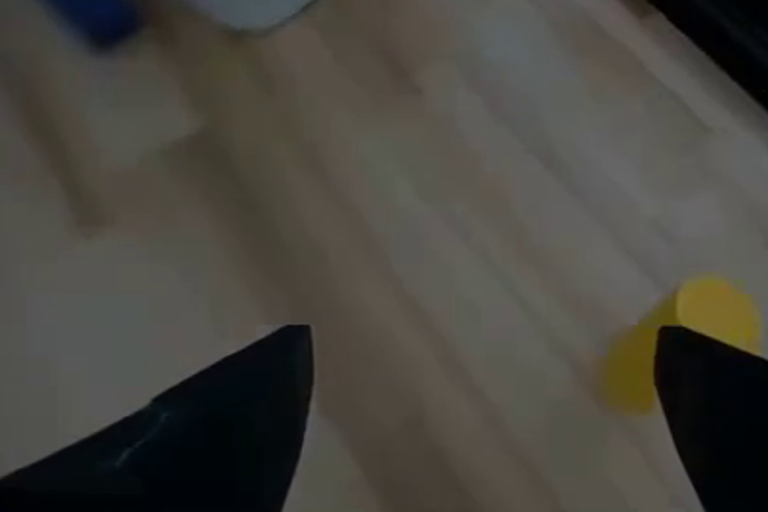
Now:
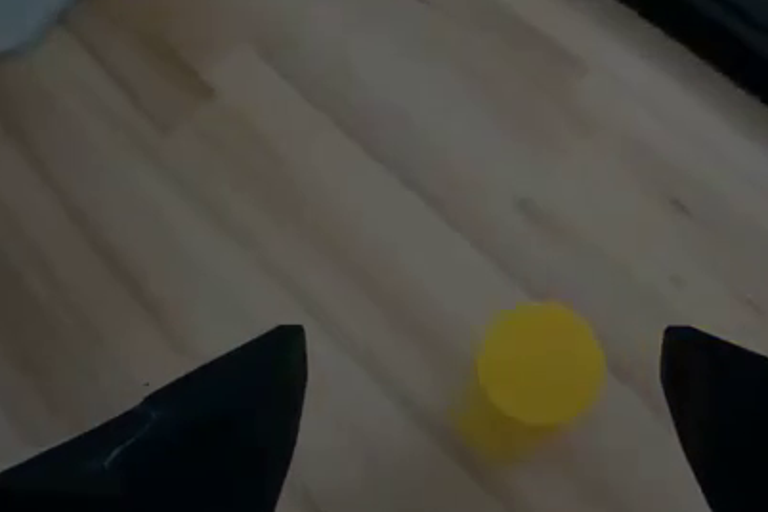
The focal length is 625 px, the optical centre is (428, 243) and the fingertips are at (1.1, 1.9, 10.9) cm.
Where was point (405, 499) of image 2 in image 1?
[565, 432]
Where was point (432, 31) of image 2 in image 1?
[594, 81]
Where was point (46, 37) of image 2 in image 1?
[290, 22]
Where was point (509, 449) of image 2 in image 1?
[644, 404]
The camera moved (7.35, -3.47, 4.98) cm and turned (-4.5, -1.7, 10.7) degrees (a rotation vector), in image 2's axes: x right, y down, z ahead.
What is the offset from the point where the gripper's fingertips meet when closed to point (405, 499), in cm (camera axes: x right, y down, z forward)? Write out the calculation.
Same point in image 1: (565, 432)
Lens distortion: small
Corrected for the turn = (565, 432) rotated by (4.5, 1.7, -10.7) degrees = (610, 351)
Parallax in x = 610 - 405 = 205 px
Pixels from centre = 610 - 428 = 182 px
Depth = (focal length * move right - pixels from centre * move ahead) / parallax = (625 * 7.35 - 182 * 4.98) / 205 = (4593.75 - 906.36) / 205 = 3687.39 / 205 = 18.0 cm
Right of the camera = (x - centre x) * depth / focal length = (405 - 428) * 18.0 / 625 = -0.7 cm
Down from the camera = (y - centre y) * depth / focal length = (499 - 243) * 18.0 / 625 = 7.4 cm
Offset = (right, down, depth) - fingertips = (-0.7, 7.4, 18.0) - (1.1, 1.9, 10.9) = (-1.8, 5.5, 7.1) cm
Is that point where the fingertips would close? no
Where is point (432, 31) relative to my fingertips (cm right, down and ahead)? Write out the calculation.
Same point in image 1: (594, 81)
Lens distortion: small
Corrected for the turn = (594, 81) rotated by (4.5, 1.7, -10.7) degrees = (580, -5)
Parallax in x = 580 - 432 = 148 px
Pixels from centre = 580 - 428 = 152 px
Depth = (focal length * move right - pixels from centre * move ahead) / parallax = (625 * 7.35 - 152 * 4.98) / 148 = (4593.75 - 756.96) / 148 = 3836.79 / 148 = 25.9 cm
Right of the camera = (x - centre x) * depth / focal length = (432 - 428) * 25.9 / 625 = 0.2 cm
Down from the camera = (y - centre y) * depth / focal length = (31 - 243) * 25.9 / 625 = -8.8 cm
Offset = (right, down, depth) - fingertips = (0.2, -8.8, 25.9) - (1.1, 1.9, 10.9) = (-0.9, -10.7, 15.0) cm
Is that point where the fingertips would close? no
